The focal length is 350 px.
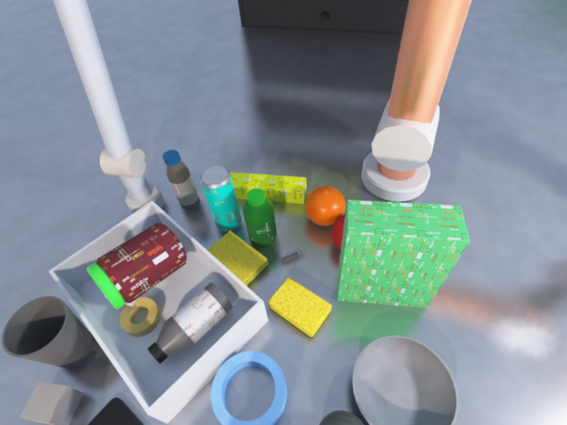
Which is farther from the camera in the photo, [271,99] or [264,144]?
[271,99]

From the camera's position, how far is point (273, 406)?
0.469 m

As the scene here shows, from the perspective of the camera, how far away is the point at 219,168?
60.9 cm

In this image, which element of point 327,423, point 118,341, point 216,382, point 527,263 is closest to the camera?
point 327,423

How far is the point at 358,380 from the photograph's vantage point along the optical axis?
487 mm

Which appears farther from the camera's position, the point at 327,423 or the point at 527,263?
the point at 527,263

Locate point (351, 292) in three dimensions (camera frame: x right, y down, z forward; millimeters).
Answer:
(108, 127, 554)

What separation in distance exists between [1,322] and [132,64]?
0.863m

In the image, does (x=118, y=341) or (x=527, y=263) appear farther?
(x=527, y=263)

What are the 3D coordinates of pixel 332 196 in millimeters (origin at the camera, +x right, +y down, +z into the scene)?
(91, -29, 638)

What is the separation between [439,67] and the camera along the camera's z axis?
513 mm

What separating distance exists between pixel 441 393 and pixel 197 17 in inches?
56.47

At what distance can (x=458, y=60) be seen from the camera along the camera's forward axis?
3.391ft

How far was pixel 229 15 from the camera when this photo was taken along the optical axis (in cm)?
133.5

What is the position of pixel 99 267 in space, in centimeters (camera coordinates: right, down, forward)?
(-26.7, 8.0, 50.2)

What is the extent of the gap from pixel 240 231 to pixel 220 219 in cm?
5.4

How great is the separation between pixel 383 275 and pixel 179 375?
33.9 centimetres

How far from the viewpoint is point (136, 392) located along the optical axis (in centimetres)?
44.4

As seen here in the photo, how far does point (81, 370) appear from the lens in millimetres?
537

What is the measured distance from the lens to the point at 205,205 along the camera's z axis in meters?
0.734

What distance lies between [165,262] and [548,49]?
4.075ft

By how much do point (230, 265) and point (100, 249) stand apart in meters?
0.233

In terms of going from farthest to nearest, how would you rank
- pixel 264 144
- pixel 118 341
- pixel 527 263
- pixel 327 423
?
pixel 264 144 → pixel 527 263 → pixel 118 341 → pixel 327 423
